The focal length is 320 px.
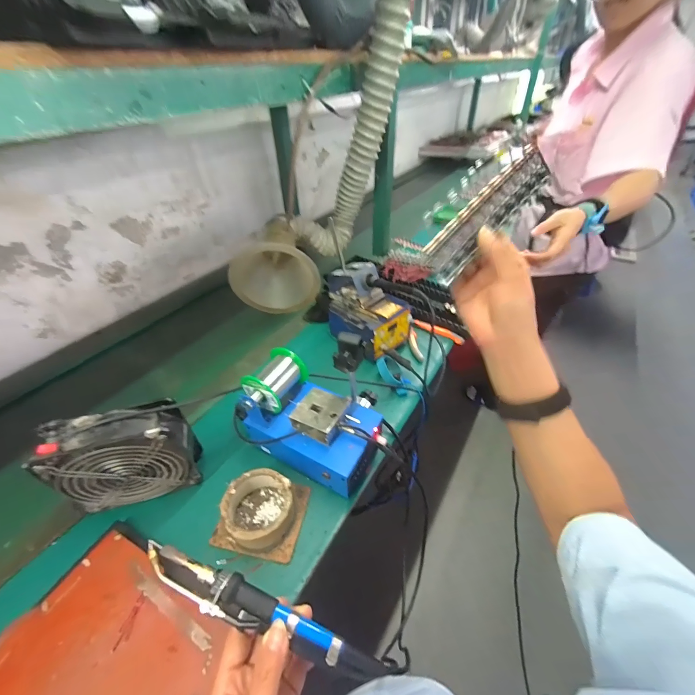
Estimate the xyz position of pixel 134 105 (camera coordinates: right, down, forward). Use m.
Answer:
(-0.251, -0.285, 0.376)

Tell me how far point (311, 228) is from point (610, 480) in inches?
29.21

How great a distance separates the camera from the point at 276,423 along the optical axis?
472 millimetres

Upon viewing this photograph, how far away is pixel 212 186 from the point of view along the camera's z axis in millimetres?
927

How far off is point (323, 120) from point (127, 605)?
4.526ft

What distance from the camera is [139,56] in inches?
14.49

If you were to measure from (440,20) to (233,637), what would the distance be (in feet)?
8.510

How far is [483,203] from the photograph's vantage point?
31.3cm

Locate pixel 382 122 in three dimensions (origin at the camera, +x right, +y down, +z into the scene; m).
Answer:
(0.078, -0.504, 0.717)

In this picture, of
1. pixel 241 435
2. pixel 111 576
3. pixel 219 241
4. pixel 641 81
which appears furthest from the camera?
pixel 219 241

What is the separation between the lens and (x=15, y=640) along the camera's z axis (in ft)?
1.051

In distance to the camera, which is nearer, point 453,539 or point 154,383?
point 154,383

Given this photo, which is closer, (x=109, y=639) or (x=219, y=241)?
(x=109, y=639)

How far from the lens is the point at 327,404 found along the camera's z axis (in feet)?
1.489

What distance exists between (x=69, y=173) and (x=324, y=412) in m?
0.723

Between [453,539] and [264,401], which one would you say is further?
[453,539]

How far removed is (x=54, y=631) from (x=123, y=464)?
16.3 cm

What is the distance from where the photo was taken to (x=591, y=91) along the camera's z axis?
747 mm

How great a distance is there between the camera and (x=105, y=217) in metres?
0.732

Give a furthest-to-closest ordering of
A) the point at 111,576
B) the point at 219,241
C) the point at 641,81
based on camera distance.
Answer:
the point at 219,241 → the point at 641,81 → the point at 111,576

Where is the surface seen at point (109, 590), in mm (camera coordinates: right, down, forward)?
(-261, 266, 350)

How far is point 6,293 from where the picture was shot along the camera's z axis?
633 mm

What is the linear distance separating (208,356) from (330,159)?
0.991 metres
